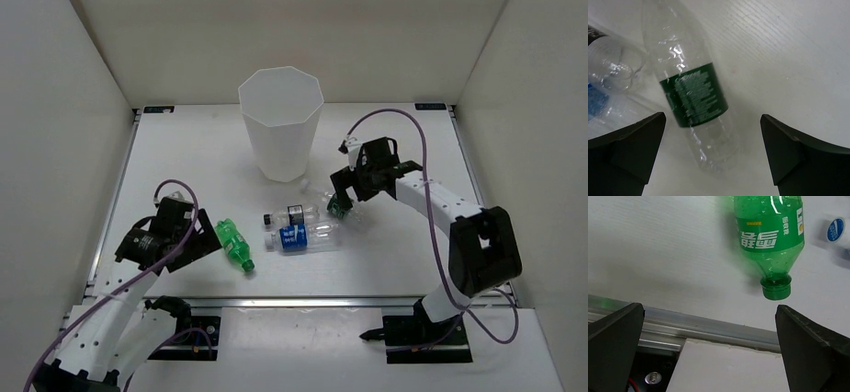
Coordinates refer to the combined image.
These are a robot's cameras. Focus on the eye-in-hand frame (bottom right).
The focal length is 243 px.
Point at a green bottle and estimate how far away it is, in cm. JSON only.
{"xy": [768, 212], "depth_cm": 19.5}
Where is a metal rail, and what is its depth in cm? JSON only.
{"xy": [710, 326], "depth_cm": 30.0}
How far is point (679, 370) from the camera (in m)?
0.31
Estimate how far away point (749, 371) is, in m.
0.34
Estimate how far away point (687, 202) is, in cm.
23.0
